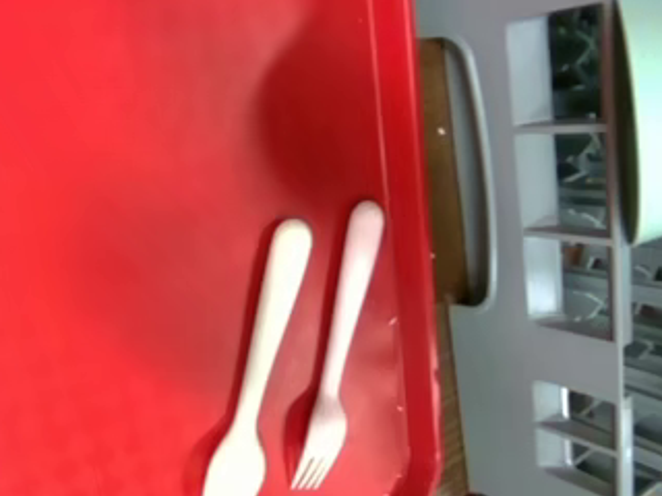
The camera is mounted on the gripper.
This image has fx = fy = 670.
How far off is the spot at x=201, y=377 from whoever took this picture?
About 31.1 centimeters from the camera.
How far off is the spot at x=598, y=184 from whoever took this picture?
About 32.1 centimeters from the camera.
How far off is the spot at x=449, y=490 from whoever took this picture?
About 44.0 centimeters from the camera.
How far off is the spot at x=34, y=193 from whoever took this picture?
About 25.3 centimeters from the camera.
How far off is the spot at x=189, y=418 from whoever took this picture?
About 31.0 centimeters from the camera.
